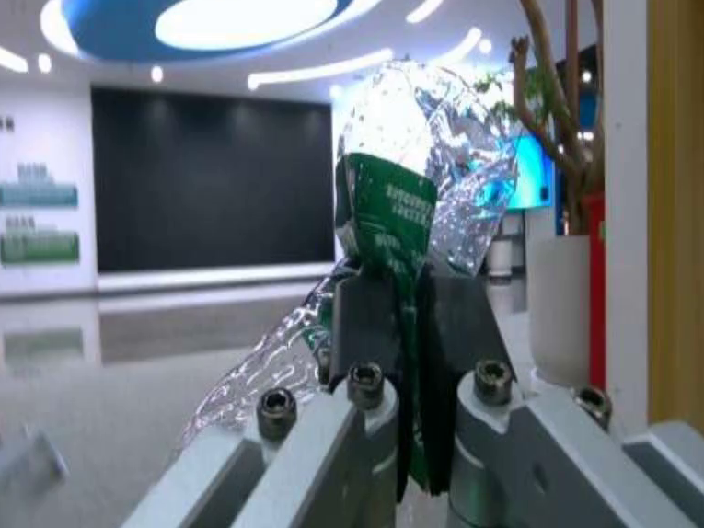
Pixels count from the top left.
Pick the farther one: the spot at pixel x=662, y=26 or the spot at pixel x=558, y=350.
The spot at pixel x=558, y=350.
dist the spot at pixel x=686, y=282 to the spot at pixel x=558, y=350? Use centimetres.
129.7 cm.
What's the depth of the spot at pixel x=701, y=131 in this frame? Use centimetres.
32.1 cm.
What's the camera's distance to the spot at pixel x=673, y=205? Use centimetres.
32.3 cm.
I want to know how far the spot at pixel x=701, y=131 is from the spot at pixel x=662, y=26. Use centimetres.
6.4 cm.
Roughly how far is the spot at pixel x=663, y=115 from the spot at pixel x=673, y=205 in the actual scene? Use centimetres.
5.0 cm.
